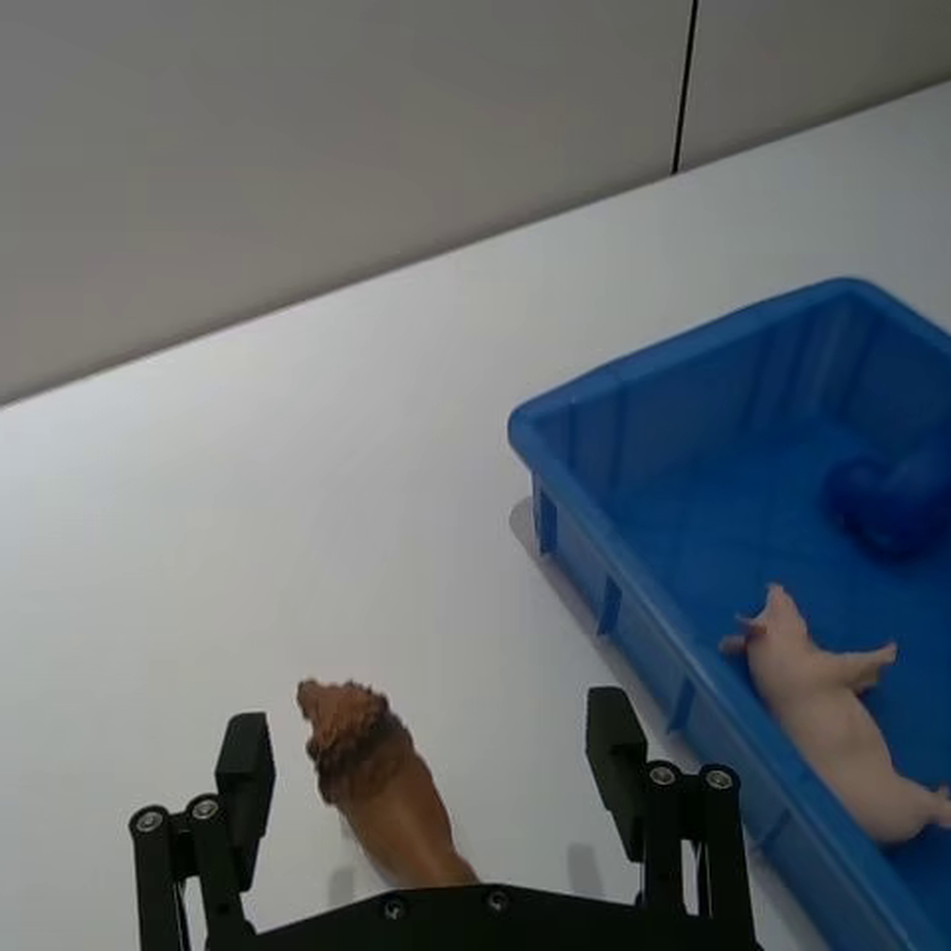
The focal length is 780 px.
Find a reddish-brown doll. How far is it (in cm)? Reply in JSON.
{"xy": [371, 779], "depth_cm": 22.9}
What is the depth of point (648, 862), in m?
0.144
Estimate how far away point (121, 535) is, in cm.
36.8
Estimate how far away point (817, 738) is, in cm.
24.6
